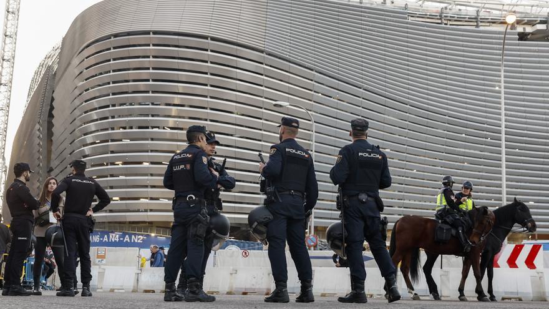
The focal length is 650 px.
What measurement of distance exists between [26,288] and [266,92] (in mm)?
59240

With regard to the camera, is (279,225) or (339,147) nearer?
(279,225)

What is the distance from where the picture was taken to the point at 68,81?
242 ft

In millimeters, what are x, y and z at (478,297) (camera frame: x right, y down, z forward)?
(3846, 2697, 12258)

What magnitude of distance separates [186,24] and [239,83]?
7945 mm

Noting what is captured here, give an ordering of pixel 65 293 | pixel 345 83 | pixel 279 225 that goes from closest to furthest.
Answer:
pixel 279 225 < pixel 65 293 < pixel 345 83

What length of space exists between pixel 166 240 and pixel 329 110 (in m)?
29.5

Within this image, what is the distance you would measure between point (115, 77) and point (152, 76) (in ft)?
14.2

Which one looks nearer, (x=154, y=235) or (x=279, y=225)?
(x=279, y=225)

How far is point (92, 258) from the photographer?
2409 cm

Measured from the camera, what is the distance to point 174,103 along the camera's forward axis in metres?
64.4

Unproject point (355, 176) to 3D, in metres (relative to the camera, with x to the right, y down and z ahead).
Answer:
(1.06, 0.29, 8.52)

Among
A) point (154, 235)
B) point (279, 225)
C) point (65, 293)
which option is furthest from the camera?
point (154, 235)

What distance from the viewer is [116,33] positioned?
6694cm

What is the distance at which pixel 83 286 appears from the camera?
10133 mm

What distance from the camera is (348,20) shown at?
7500 cm

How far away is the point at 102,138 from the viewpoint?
6562cm

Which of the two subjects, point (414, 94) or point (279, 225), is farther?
point (414, 94)

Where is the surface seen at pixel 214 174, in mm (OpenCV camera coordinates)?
(-779, 261, 8492)

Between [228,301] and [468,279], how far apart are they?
833cm

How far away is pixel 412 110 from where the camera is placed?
79.9 m

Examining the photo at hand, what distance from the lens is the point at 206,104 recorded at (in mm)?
64938

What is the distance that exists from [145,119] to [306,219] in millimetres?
57038
